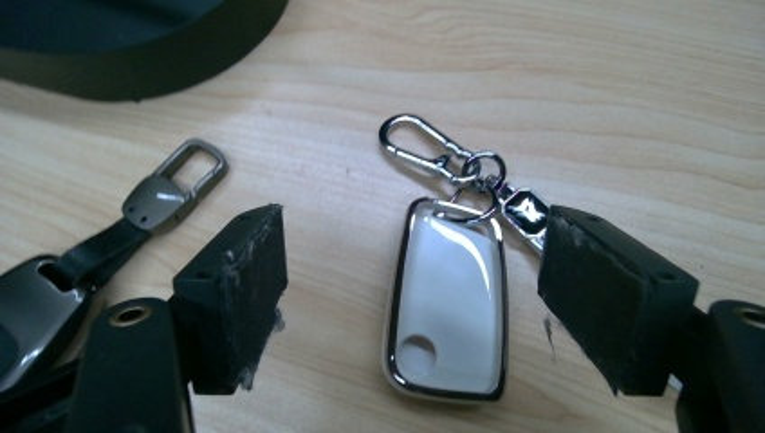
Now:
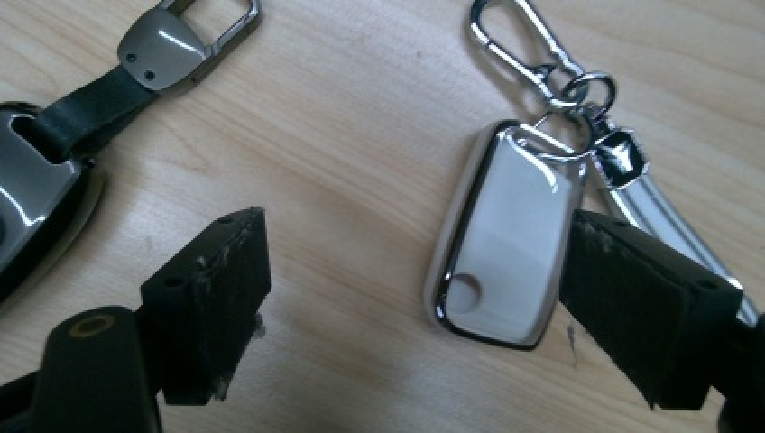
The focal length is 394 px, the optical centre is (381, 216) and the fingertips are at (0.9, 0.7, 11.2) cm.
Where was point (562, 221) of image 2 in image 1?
[492, 272]
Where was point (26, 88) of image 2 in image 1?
[53, 247]
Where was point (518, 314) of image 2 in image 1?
[476, 366]
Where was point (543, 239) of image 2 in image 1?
[480, 289]
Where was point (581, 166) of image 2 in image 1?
[495, 223]
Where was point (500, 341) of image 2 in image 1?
[465, 393]
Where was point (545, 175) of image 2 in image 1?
[467, 237]
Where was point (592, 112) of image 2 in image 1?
[492, 182]
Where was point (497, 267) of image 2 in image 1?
[443, 324]
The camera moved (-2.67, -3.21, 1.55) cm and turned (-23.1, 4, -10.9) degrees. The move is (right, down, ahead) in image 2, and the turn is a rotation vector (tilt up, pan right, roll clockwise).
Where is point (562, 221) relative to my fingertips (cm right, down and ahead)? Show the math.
In image 1: (492, 272)
Lens distortion: small
With the camera's turn undone = (492, 272) rotated by (23.1, -4, 10.9) degrees = (467, 129)
Disparity in x = 467 − 562 = -95 px
Pixels from centre = 467 − 381 = 86 px
Depth = (focal length × move right − pixels from centre × move ahead) ÷ disparity = (394 × (-2.67) − 86 × 1.55) ÷ (-95) = (-1051.98 − 133.3) ÷ (-95) = -1185.28 ÷ (-95) = 12.5 cm
Right of the camera = (x − centre x) × depth ÷ focal length = (562 − 381) × 12.5 ÷ 394 = 5.7 cm
Down from the camera = (y − centre y) × depth ÷ focal length = (221 − 216) × 12.5 ÷ 394 = 0.2 cm
Offset = (right, down, depth) − fingertips = (5.7, 0.2, 12.5) − (0.9, 0.7, 11.2) = (4.8, -0.5, 1.3) cm
Would the fingertips close on that exact spot? maybe
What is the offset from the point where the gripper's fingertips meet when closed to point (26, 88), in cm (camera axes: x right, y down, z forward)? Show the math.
In image 1: (53, 247)
Lens distortion: small
With the camera's turn undone = (53, 247) rotated by (23.1, -4, 10.9) degrees = (-13, 2)
Disparity in y = 2 − 88 = -86 px
Pixels from centre = 2 − 216 = -214 px
Depth = (focal length × move down − pixels from centre × move ahead) ÷ disparity = (394 × (-3.21) − (-214) × 1.55) ÷ (-86) = (-1264.74 − (-331.7)) ÷ (-86) = -933.04 ÷ (-86) = 10.8 cm
Right of the camera = (x − centre x) × depth ÷ focal length = (26 − 381) × 10.8 ÷ 394 = -9.7 cm
Down from the camera = (y − centre y) × depth ÷ focal length = (88 − 216) × 10.8 ÷ 394 = -3.5 cm
Offset = (right, down, depth) − fingertips = (-9.7, -3.5, 10.8) − (0.9, 0.7, 11.2) = (-10.6, -4.2, -0.4) cm
Would the fingertips close on that exact spot? no
